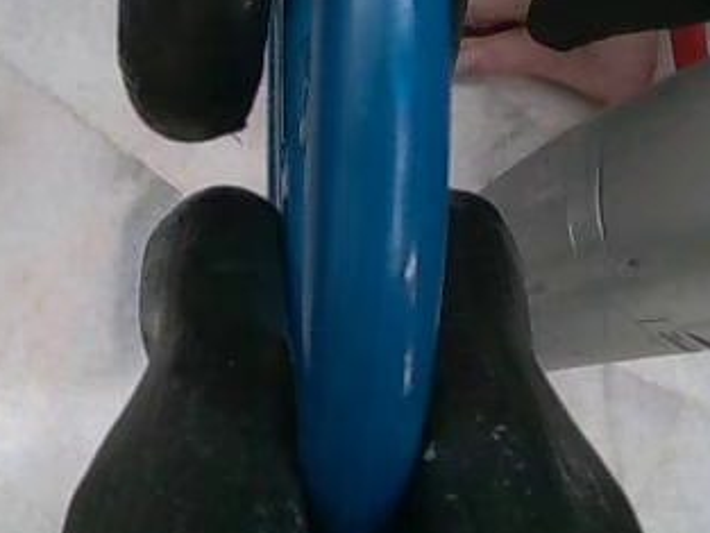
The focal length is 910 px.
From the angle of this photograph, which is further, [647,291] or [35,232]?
[35,232]

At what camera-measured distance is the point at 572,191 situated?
1.007 feet

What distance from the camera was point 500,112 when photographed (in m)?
1.030

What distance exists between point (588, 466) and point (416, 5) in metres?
0.034

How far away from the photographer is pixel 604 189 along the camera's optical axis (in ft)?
0.977

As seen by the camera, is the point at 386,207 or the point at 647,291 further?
the point at 647,291

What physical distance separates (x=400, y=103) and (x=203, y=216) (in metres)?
0.040

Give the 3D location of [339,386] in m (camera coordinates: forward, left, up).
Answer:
(0.062, 0.001, -0.008)

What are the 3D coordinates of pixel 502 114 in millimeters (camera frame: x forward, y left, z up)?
(1030, -161, 167)

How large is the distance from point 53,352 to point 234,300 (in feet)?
2.563

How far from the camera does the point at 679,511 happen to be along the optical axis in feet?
2.947

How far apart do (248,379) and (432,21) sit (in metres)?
0.028

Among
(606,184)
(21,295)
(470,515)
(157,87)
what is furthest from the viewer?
(21,295)

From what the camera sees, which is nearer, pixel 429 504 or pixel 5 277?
pixel 429 504

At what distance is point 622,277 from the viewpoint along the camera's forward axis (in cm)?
30.1

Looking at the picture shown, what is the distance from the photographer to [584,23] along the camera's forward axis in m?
0.833

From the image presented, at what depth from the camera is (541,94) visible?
1.049m

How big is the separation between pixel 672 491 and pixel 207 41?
35.35 inches

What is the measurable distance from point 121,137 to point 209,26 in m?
0.835

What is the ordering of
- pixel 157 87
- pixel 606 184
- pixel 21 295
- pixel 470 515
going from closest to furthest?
pixel 470 515
pixel 157 87
pixel 606 184
pixel 21 295

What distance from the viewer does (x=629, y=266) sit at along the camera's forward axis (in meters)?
0.298

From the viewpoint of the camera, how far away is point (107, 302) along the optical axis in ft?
2.737

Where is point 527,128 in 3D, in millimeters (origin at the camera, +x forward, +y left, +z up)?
(1033, -188, 152)
